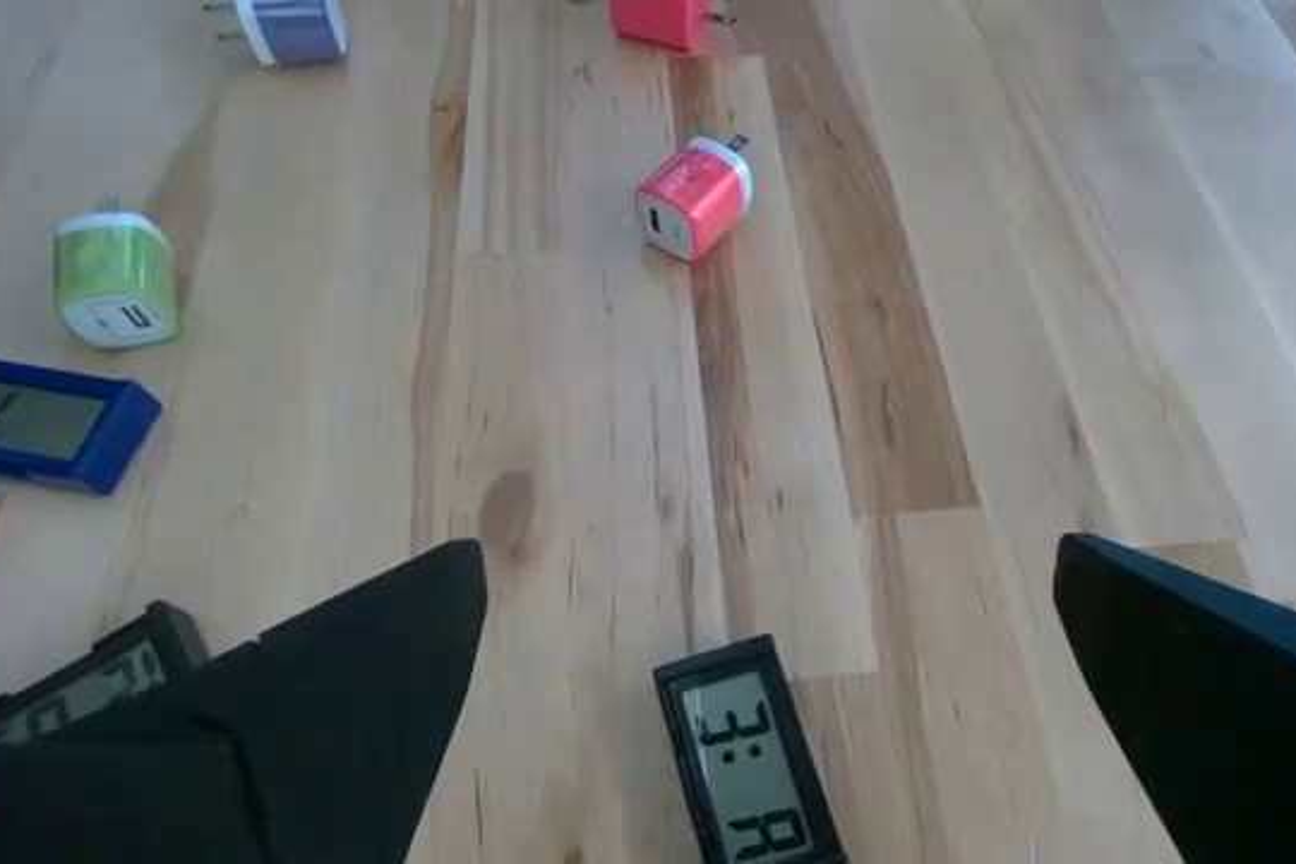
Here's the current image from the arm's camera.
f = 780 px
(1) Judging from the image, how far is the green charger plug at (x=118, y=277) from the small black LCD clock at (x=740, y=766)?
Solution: Around 247 millimetres.
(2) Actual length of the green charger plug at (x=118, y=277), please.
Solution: About 46 millimetres, I think.
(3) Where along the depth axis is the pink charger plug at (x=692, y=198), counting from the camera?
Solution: Its depth is about 279 millimetres.
